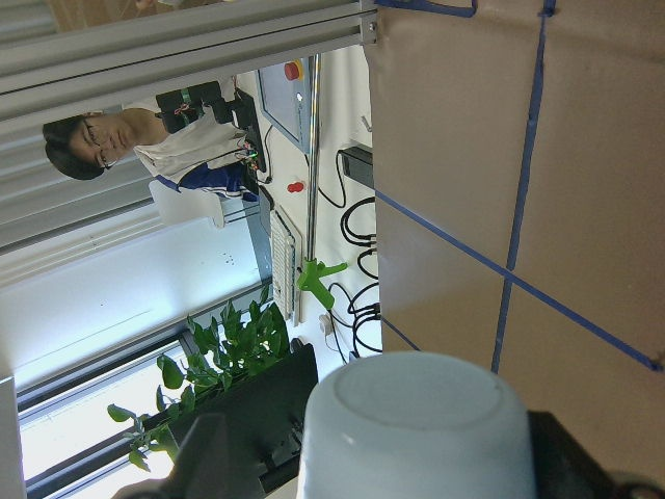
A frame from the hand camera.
[INFO] nearer the camera, the spot at (209,424) or the spot at (474,184): spot at (209,424)
[INFO] depth of the spot at (491,191) (centimetres): 49
[INFO] the spot at (210,451)/the spot at (387,262) farther from lens: spot at (387,262)
[INFO] measured depth of the spot at (542,314) (centimetres): 49
[INFO] 3D dist the spot at (542,314) to the spot at (387,262) (centimetres): 28
[INFO] distance between the spot at (210,451) and the spot at (474,184) (centimetres): 43
[INFO] Euclidean the spot at (491,191)–the spot at (209,424) (centimetres): 41
[INFO] depth of the spot at (48,41) (centimetres): 38
